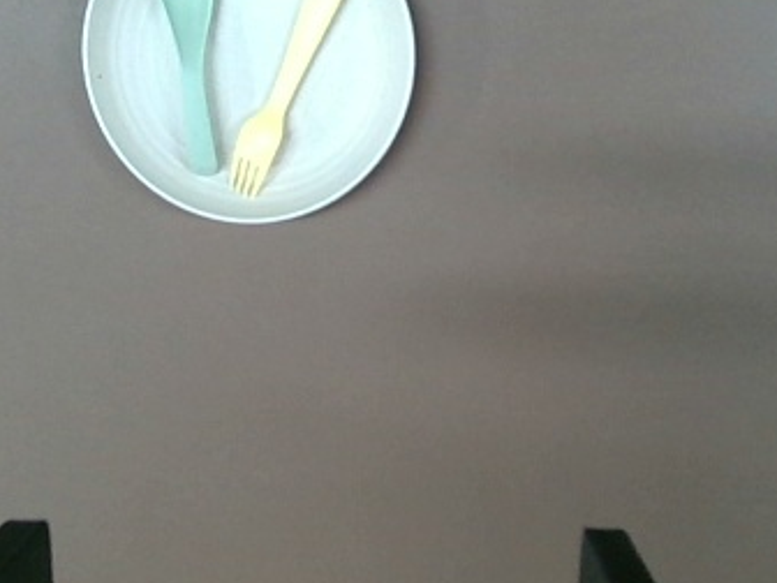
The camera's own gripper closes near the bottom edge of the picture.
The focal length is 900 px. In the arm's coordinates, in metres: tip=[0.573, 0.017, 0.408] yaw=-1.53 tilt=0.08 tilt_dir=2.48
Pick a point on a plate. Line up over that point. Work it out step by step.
Plate: at (364, 56)
Where the gripper would land: (391, 241)
Error right in the picture ≈ -0.015 m
Error up in the picture ≈ 0.115 m
Picture right, in the arm's axes = (cos(yaw), sin(yaw)) = (cos(-1.53), sin(-1.53)) = (0.041, -0.999)
Picture up, in the arm's axes = (-sin(yaw), cos(yaw)) = (0.999, 0.041)
Move = error right × picture right + error up × picture up = -0.015 × (0.041, -0.999) + 0.115 × (0.999, 0.041) = (0.114, 0.020) m
New position = tip + move = (0.573, 0.017) + (0.114, 0.020) = (0.687, 0.037) m
Distance to move = √(0.114² + 0.020²) = 0.116 m
Lined up already (within 0.02 m)? 0.116 ≥ 0.02, so no
